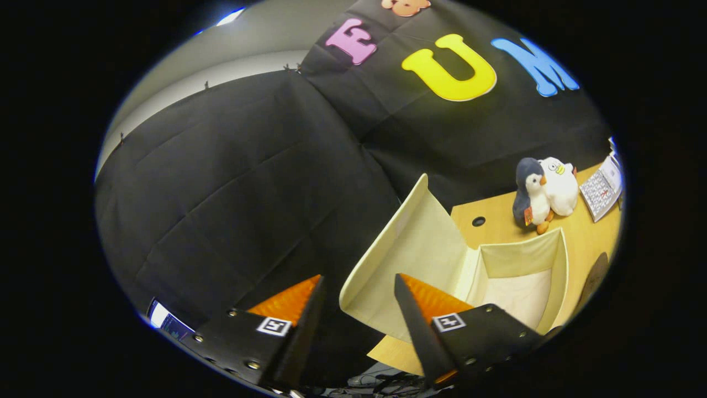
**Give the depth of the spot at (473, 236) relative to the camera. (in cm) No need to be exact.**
58 cm

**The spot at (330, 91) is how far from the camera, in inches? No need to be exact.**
30 in

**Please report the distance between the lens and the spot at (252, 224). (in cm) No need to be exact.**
56 cm

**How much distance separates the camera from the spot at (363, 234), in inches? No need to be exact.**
33 in

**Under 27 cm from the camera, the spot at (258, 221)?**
nope

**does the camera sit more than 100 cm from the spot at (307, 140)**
nope

